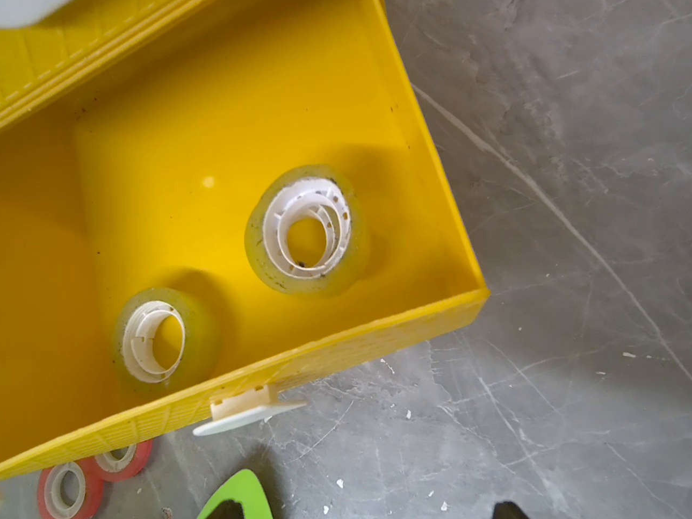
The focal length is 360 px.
Query: I need the actual distance from the pulled-out yellow plastic drawer seen at (108, 196) to the roll seen at (308, 192), not the on-screen one. No need to be exact. Write numbers in words.
Result: Thirteen centimetres
